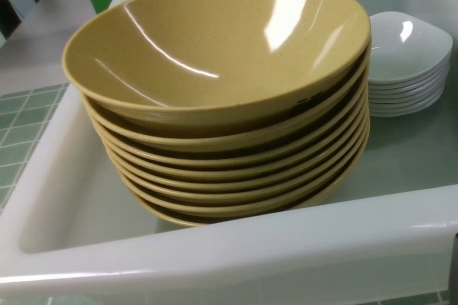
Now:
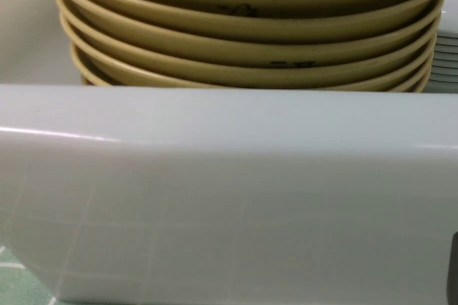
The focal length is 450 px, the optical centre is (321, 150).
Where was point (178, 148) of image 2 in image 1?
[222, 266]
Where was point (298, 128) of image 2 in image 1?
[282, 241]
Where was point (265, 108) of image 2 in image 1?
[262, 230]
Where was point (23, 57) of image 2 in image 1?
[85, 183]
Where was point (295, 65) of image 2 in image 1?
[273, 171]
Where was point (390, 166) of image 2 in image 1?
[334, 251]
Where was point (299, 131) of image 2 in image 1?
[283, 243]
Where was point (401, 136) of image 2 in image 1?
[336, 235]
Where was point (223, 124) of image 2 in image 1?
[242, 246]
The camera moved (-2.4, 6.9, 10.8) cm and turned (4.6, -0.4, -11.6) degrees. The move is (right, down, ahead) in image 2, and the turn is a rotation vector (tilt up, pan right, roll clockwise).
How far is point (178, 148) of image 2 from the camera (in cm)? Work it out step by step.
Same point in image 1: (222, 266)
Lens distortion: small
Corrected for the turn = (222, 266) rotated by (-4.6, 0.4, 11.6) degrees = (198, 282)
Parallax in y = 282 - 148 = 134 px
Pixels from centre = 282 - 150 = 132 px
Depth = (focal length * move down - pixels from centre * move ahead) / parallax = (450 * 6.9 - 132 * 10.8) / 134 = (3105 - 1425.6) / 134 = 1679.4 / 134 = 12.5 cm
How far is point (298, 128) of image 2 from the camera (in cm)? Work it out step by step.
Same point in image 1: (282, 241)
Lens distortion: small
Corrected for the turn = (282, 241) rotated by (-4.6, 0.4, 11.6) degrees = (263, 269)
Parallax in y = 269 - 128 = 141 px
Pixels from centre = 269 - 150 = 119 px
Depth = (focal length * move down - pixels from centre * move ahead) / parallax = (450 * 6.9 - 119 * 10.8) / 141 = (3105 - 1285.2) / 141 = 1819.8 / 141 = 12.9 cm
